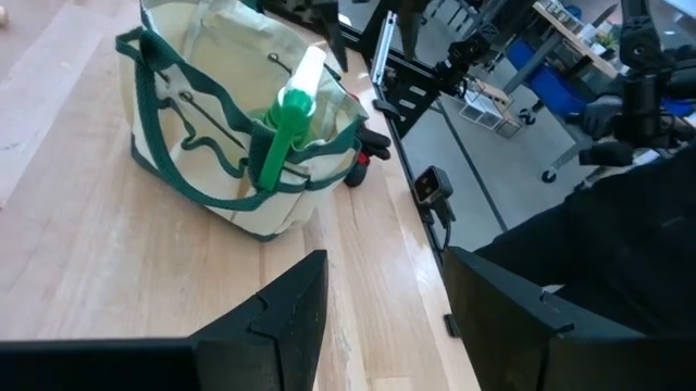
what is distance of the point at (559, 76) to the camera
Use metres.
Roughly 3.671 m.
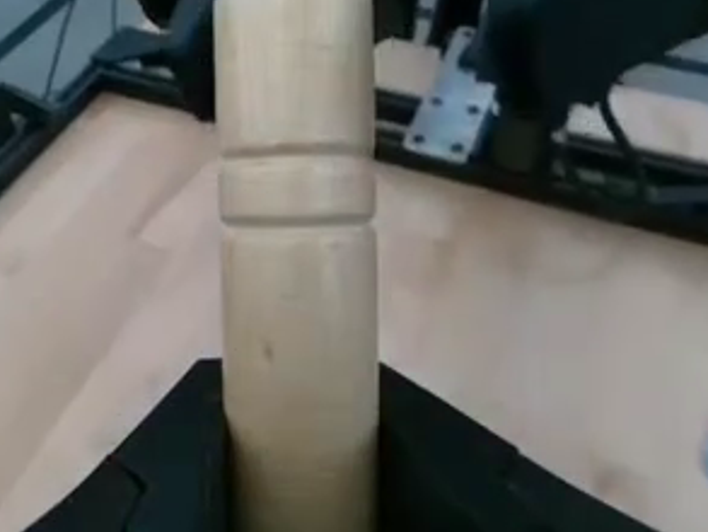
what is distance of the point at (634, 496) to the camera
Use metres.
Roughly 0.470 m.
